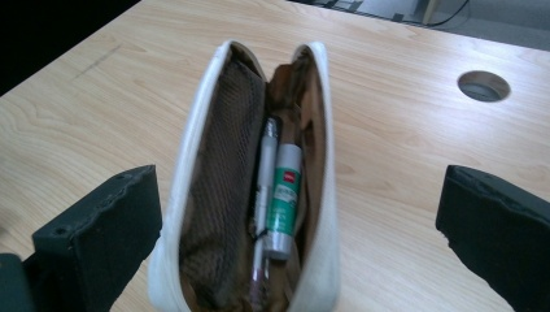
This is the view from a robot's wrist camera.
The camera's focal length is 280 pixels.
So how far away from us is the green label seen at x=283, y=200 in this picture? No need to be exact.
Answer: About 22 cm.
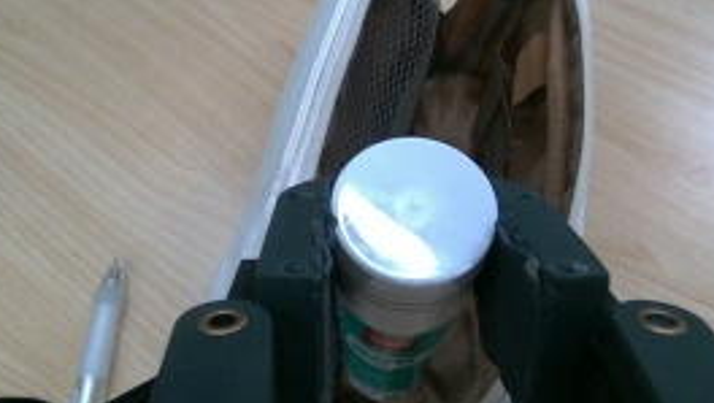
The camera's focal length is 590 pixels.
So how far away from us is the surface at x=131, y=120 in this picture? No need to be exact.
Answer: About 31 cm.
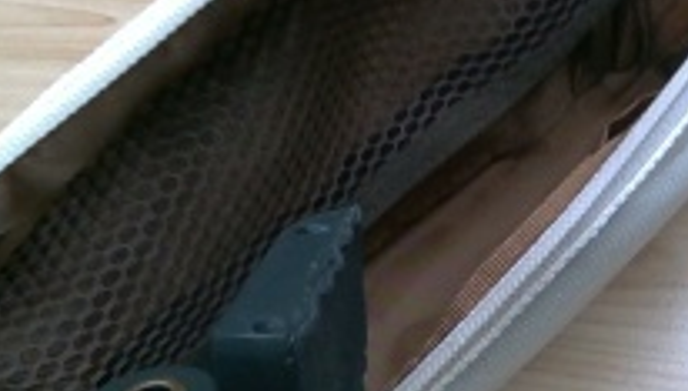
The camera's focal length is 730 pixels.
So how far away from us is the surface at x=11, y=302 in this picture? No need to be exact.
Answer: About 14 cm.
